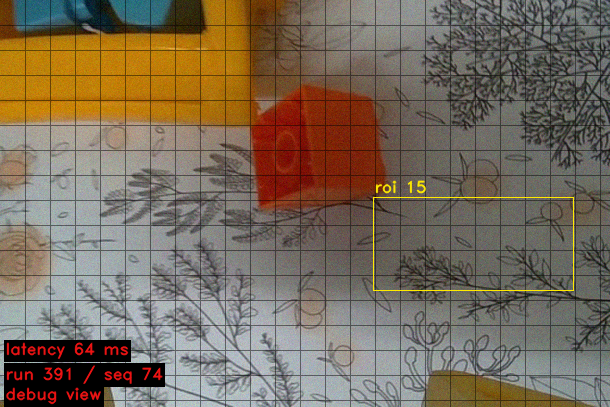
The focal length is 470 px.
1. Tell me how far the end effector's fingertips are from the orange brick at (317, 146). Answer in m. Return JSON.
{"value_m": 0.071}
